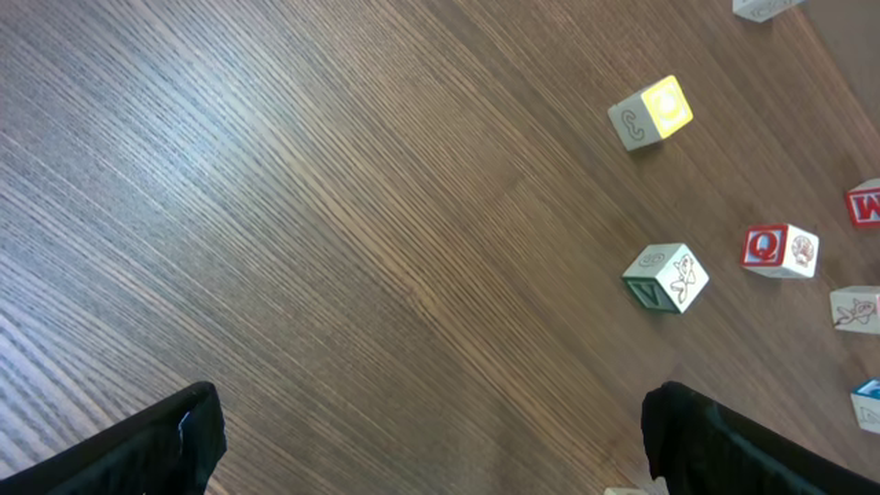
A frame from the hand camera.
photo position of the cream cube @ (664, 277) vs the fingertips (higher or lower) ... higher
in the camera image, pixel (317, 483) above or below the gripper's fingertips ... below
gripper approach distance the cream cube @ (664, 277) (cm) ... 15
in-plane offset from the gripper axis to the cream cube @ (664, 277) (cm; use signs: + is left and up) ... [-13, -6]
